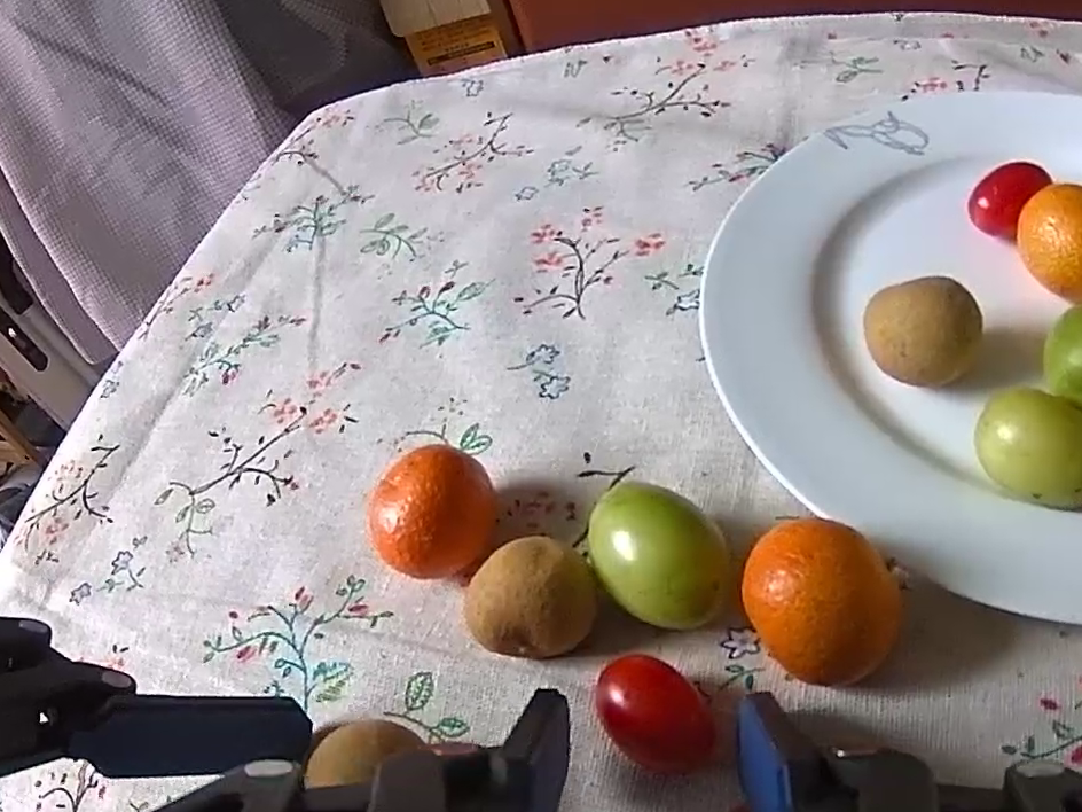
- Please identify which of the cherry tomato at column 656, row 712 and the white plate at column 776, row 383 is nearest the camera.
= cherry tomato
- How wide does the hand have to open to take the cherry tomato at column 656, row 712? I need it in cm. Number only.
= 1.9
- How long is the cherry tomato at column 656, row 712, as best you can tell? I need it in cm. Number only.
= 2.8
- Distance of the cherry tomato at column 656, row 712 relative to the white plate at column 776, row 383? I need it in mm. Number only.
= 89
